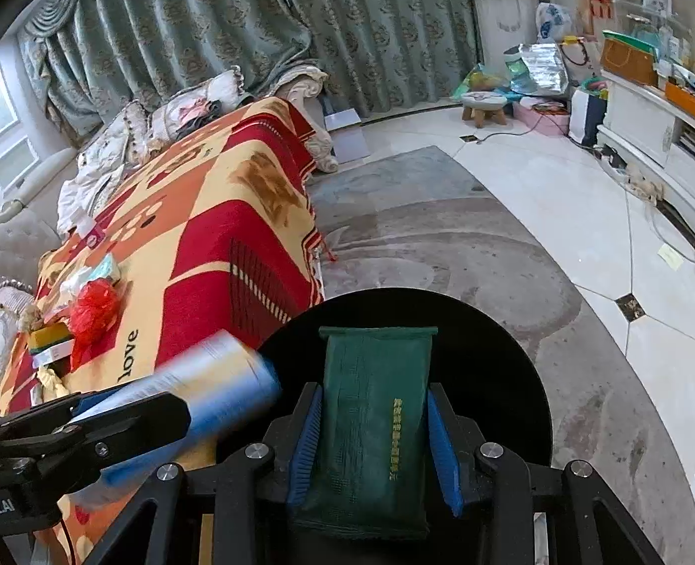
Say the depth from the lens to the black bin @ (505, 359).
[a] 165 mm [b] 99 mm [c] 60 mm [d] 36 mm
[a]
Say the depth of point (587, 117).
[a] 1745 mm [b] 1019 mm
[b]
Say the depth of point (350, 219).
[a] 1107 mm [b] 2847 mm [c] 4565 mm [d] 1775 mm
[a]
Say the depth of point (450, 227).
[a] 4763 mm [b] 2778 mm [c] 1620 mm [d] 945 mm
[d]
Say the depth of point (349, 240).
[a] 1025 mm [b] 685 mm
[a]
